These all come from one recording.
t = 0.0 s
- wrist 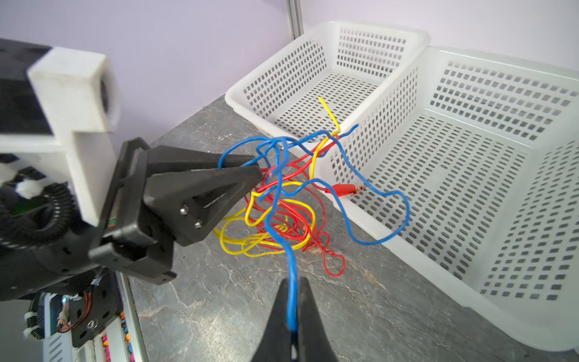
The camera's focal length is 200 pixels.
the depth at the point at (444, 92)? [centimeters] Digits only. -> 38.2
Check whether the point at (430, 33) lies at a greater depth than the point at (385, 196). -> Yes
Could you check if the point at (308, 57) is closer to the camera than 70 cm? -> Yes
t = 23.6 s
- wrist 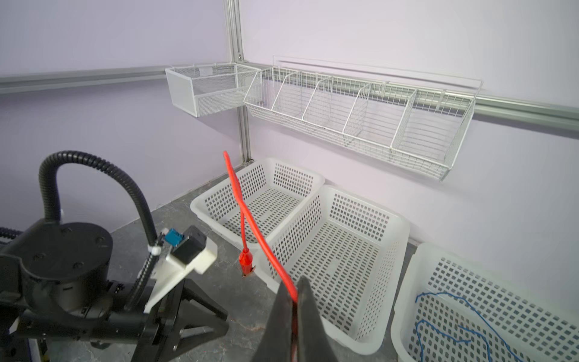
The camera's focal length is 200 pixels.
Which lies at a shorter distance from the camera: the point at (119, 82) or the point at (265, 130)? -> point at (119, 82)
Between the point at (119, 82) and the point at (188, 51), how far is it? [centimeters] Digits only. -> 22.1
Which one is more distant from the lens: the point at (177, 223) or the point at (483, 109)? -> point at (177, 223)
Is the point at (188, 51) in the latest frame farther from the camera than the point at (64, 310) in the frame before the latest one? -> Yes
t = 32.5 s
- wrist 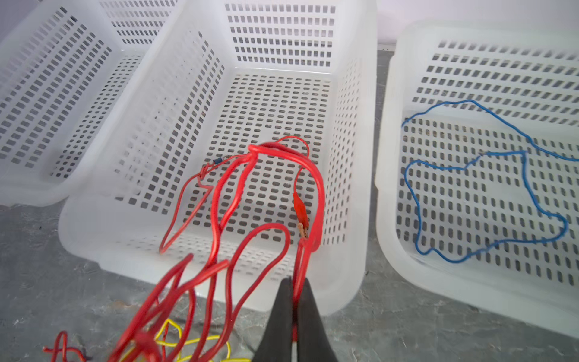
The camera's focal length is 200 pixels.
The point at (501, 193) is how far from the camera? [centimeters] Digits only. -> 24.7
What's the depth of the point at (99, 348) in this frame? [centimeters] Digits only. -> 23.2
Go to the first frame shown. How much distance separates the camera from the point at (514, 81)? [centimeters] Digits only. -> 31.2
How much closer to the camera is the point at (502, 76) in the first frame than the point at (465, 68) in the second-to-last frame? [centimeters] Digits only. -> 10.0
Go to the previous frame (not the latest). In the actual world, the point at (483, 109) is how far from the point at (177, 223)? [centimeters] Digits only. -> 82.1
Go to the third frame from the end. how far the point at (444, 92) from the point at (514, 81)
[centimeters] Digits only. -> 9.0
